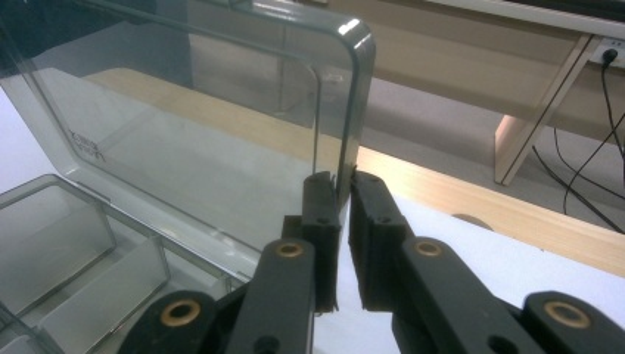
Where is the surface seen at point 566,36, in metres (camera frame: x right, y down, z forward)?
(0.909, -0.503, 1.135)

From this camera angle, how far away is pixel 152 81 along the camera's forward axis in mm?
146

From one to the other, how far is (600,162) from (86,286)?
233.1cm

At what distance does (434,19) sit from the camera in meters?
1.281

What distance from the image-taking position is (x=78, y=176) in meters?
0.227

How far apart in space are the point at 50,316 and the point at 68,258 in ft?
0.206

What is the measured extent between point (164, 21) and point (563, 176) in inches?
78.80

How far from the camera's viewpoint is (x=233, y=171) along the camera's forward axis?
162mm

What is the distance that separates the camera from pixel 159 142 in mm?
176

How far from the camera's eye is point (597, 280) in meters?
0.244

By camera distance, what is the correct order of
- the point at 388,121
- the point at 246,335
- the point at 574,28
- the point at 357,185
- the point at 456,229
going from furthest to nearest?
the point at 388,121 → the point at 574,28 → the point at 456,229 → the point at 357,185 → the point at 246,335

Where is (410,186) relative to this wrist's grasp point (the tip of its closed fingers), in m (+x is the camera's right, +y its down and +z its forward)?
(0.097, 0.004, 0.233)

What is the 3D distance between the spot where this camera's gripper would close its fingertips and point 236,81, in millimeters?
54

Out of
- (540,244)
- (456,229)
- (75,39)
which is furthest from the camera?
(540,244)

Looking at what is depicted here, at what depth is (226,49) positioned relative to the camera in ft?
0.336

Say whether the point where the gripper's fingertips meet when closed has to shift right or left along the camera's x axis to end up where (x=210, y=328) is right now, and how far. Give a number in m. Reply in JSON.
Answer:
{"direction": "left", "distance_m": 0.026}

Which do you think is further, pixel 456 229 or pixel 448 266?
pixel 456 229

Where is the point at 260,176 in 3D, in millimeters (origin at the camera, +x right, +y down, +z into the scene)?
(-24, 0, 151)

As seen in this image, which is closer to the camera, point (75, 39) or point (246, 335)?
point (246, 335)

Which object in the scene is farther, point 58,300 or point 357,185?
point 58,300

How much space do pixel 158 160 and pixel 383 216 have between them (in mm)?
153

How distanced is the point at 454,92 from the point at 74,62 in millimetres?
1500

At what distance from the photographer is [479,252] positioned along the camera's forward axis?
0.252m

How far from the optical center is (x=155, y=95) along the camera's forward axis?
0.505ft

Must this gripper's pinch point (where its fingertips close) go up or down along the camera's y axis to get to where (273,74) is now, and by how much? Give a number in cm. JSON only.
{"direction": "up", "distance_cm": 3.8}

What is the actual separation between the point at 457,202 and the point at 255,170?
25.7 cm

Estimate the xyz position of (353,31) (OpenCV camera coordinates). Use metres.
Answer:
(0.010, -0.037, 0.081)
